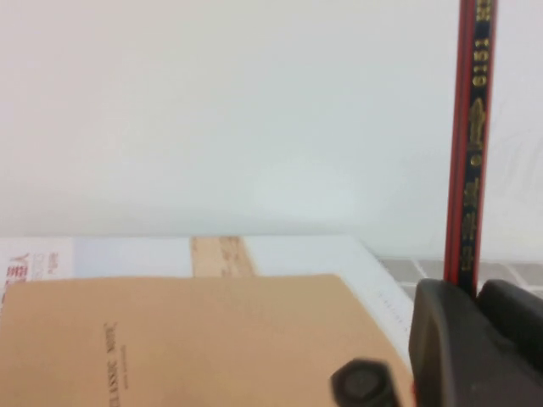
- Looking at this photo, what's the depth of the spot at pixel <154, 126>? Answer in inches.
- 15.5 in
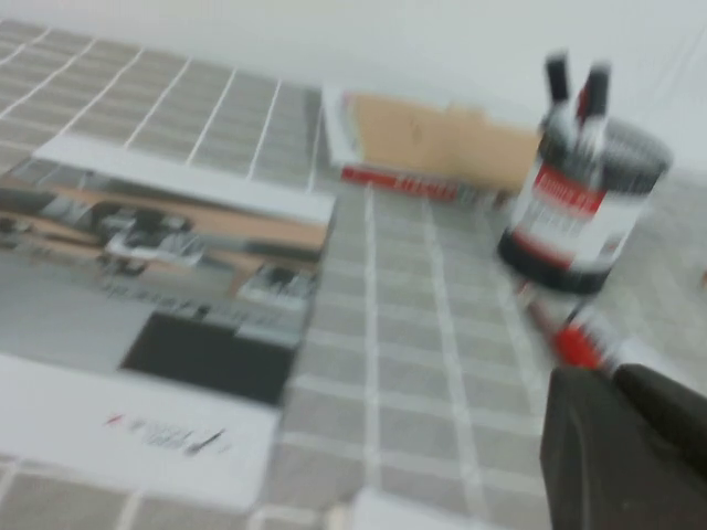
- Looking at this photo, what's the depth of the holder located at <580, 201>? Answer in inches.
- 17.5 in
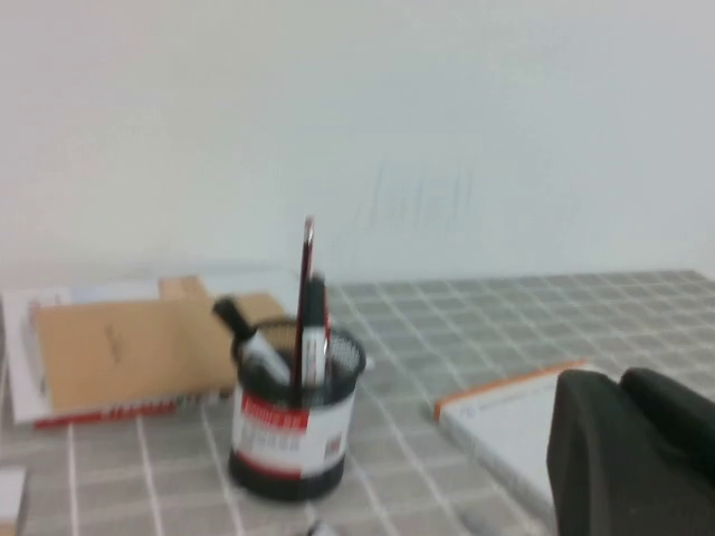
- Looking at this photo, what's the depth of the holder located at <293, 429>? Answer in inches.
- 16.9 in
